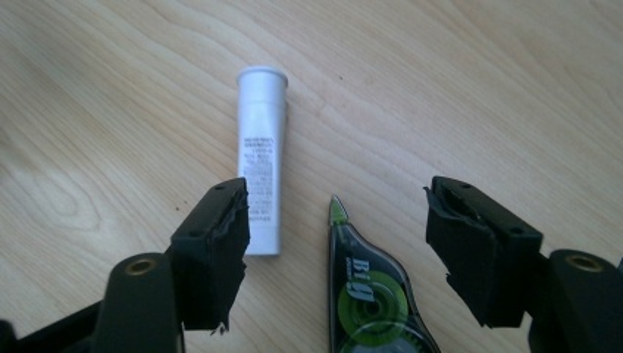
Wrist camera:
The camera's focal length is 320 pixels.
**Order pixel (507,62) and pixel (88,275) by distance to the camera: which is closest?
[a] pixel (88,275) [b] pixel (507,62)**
[a] pixel (88,275)

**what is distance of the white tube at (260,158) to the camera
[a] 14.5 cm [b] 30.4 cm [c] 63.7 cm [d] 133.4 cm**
[a] 14.5 cm

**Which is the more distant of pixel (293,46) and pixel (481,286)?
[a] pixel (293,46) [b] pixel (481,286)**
[a] pixel (293,46)

